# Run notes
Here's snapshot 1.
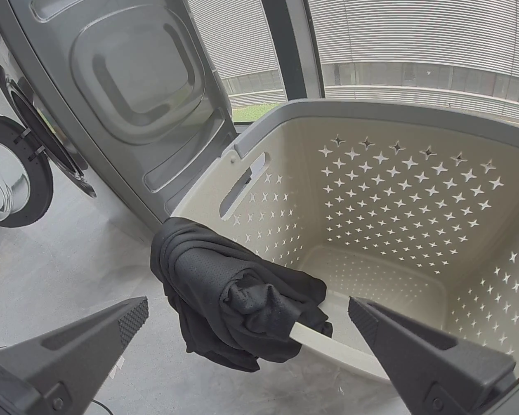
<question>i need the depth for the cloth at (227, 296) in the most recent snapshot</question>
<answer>13.2 centimetres.</answer>
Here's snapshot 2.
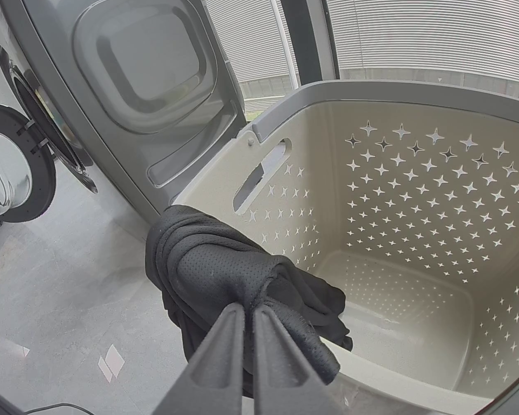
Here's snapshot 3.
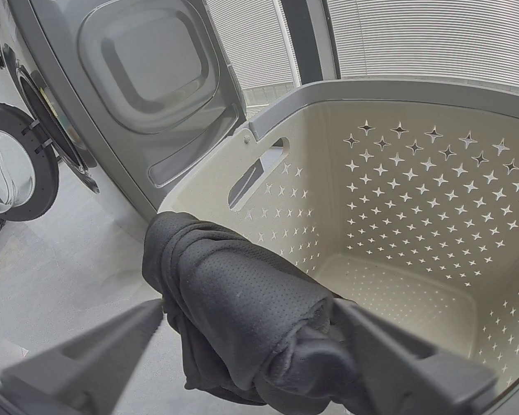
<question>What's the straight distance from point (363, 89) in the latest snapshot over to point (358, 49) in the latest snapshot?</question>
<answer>47.1 centimetres.</answer>
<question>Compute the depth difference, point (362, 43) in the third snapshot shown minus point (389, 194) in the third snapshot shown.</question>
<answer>19.6 centimetres.</answer>
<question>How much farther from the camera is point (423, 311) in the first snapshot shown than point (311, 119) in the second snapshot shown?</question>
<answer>8.1 centimetres.</answer>
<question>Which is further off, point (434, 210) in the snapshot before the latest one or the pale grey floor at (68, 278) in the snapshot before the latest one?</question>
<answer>The pale grey floor at (68, 278) in the snapshot before the latest one.</answer>
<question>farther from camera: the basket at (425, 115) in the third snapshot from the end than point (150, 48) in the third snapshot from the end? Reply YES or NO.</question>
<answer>NO.</answer>
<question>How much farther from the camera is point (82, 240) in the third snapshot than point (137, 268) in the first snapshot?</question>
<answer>17.6 centimetres.</answer>
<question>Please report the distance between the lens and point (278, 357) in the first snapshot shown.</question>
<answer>19.5 centimetres.</answer>
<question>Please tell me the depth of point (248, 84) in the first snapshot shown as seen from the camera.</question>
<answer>77.1 centimetres.</answer>
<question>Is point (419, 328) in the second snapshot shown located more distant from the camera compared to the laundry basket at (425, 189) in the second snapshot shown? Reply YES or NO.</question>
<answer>YES.</answer>
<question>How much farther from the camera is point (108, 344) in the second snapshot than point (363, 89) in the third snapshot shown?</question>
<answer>21.8 centimetres.</answer>
